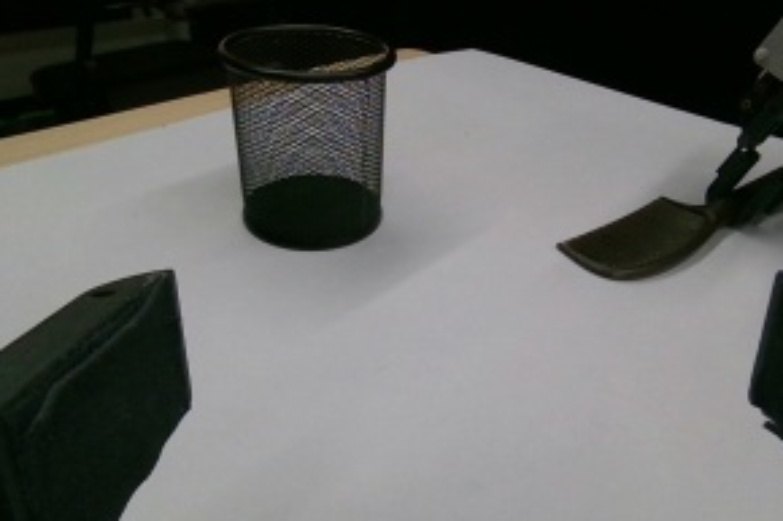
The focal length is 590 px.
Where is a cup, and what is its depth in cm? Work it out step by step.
Pixel: (295, 201)
Edge pixels: (307, 25), (307, 249)
Span in the image = 249 − 25 = 224 px
True span ≈ 12.9 cm
Distance from the camera = focal length × true span ÷ span in the image = 590 × 12.9 ÷ 224 = 34.0 cm
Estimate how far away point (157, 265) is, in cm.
30.6
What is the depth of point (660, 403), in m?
0.256
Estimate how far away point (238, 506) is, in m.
0.201
